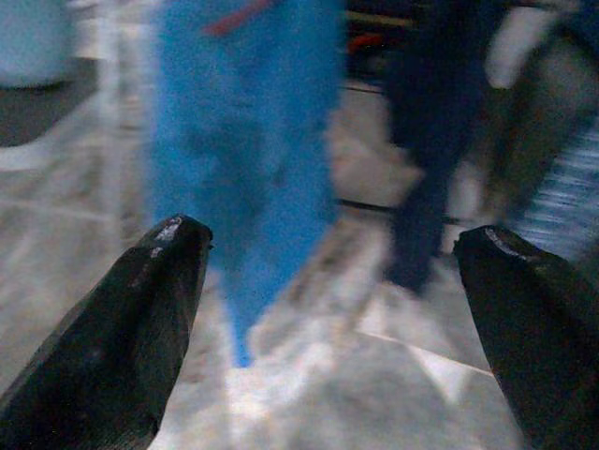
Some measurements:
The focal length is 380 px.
> Can you tell me whether point (501, 323) or point (356, 281) is closer to the camera?
point (501, 323)
> Need the farther of point (193, 238) and point (354, 417) from the camera.
point (354, 417)
> Point (539, 346) — depth?
6.8 centimeters
> Which of these is closer to the viewer: point (219, 345) or point (328, 249)?
point (219, 345)
> Length of the straight line joining point (539, 346) and point (356, 281)?
89.8 centimeters
